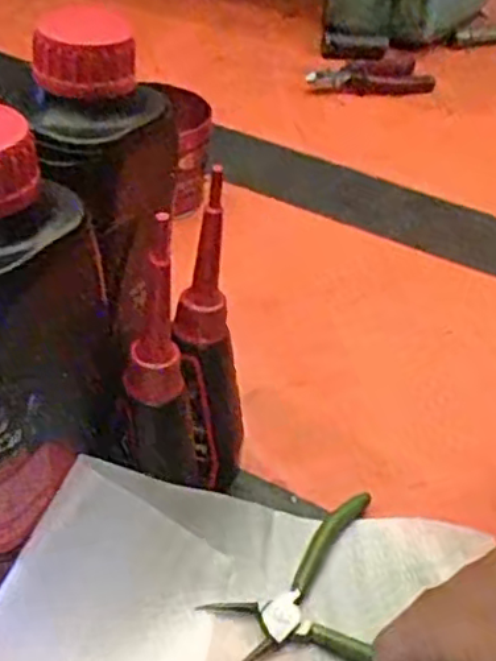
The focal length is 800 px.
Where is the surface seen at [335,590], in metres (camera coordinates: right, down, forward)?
(0.046, 0.137, 0.413)

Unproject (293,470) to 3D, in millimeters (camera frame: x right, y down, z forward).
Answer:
(28, 86, 484)

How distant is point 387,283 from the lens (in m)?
0.647

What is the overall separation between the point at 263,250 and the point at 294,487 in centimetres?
23.5

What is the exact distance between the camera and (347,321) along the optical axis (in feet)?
2.002

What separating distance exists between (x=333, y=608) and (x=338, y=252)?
340mm

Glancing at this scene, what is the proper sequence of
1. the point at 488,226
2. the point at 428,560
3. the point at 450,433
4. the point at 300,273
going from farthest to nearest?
the point at 488,226 → the point at 300,273 → the point at 450,433 → the point at 428,560

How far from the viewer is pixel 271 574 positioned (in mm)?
412

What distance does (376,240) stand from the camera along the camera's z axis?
0.687 meters

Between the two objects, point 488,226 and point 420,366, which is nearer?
point 420,366

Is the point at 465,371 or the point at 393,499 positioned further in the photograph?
the point at 465,371

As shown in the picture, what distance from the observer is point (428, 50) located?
1.070 m

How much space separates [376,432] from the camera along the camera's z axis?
1.714 ft

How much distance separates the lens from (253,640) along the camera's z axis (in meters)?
0.385

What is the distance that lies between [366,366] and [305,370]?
1.81 inches

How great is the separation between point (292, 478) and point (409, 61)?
703 millimetres

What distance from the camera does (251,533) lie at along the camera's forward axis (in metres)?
0.420

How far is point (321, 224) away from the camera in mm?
697

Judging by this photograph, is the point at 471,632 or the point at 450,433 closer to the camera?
the point at 471,632

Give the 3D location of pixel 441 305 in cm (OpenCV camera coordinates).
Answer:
(14.9, -1.8, 63.4)

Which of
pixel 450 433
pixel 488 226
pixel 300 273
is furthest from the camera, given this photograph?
pixel 488 226

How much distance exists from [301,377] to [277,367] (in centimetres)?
1.8

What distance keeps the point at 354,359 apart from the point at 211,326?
0.200 metres
